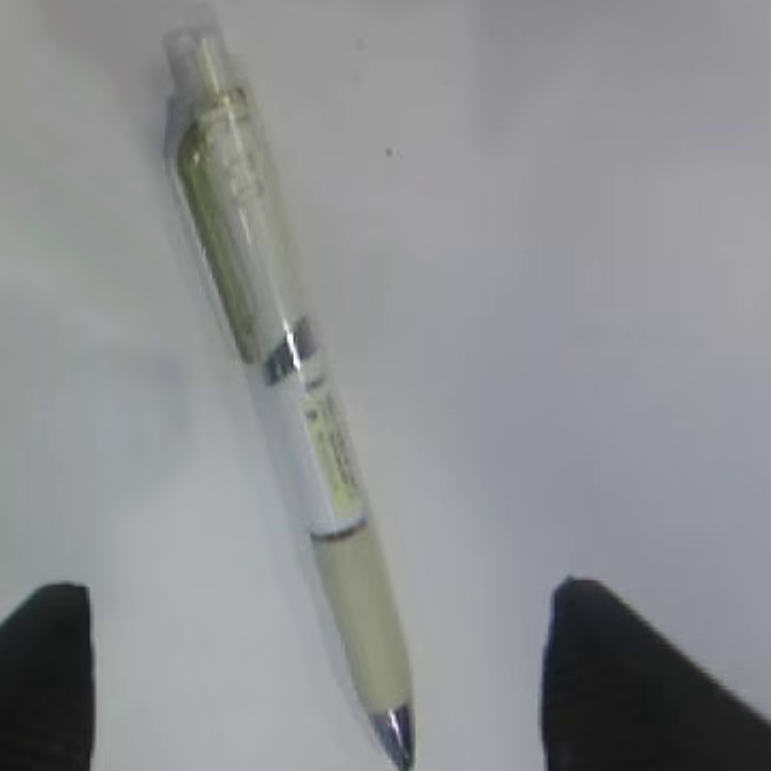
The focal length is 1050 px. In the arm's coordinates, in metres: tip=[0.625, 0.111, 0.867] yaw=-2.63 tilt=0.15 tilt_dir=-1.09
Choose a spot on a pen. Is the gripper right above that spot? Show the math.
Pen: pixel (221, 159)
Spot straight below the gripper: (313, 458)
Offset right in the picture ≈ -0.018 m
Offset up in the picture ≈ 0.055 m
Picture right, in the arm's axes = (cos(yaw), sin(yaw)) = (cos(-2.63), sin(-2.63)) = (-0.872, -0.490)
Picture up, in the arm's axes = (-sin(yaw), cos(yaw)) = (0.490, -0.872)
Move = offset right · picture right + offset up · picture up = -0.018 · (-0.872, -0.490) + 0.055 · (0.490, -0.872) = (0.043, -0.039) m
Target = tip + move = (0.625, 0.111) + (0.043, -0.039) = (0.668, 0.072) m
Distance to move = √(0.043² + (-0.039)²) = 0.058 m
Lined up (within 0.02 m)? 0.058 ≥ 0.02, so no
